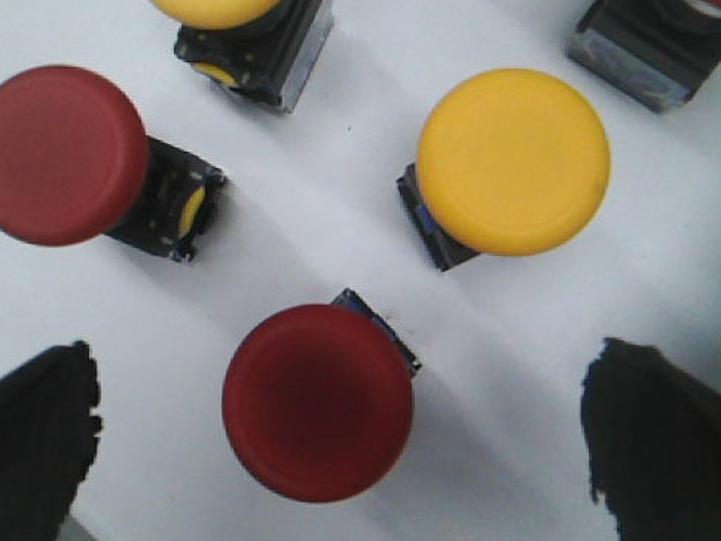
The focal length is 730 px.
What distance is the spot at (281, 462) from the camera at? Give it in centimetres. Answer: Looks like 15 cm.
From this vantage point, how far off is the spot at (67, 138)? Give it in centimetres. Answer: Estimated at 15 cm.
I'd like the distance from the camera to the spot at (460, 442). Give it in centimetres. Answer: Close to 22 cm.
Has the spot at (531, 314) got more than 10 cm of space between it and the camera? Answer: Yes.
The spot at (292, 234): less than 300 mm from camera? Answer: Yes.
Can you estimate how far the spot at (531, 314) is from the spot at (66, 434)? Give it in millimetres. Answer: It comes to 145 mm.
